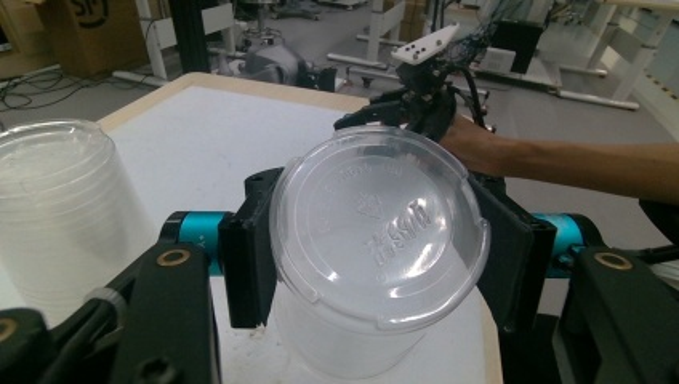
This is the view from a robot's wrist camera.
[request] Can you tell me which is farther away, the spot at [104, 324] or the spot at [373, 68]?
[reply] the spot at [373, 68]
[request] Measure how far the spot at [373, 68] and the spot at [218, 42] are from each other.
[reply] 47.7 inches
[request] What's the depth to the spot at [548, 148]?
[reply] 15.2 inches
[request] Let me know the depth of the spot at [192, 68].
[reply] 52.6 inches
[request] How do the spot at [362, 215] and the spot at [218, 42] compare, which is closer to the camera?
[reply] the spot at [362, 215]
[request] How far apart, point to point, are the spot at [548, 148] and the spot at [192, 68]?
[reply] 51.8 inches
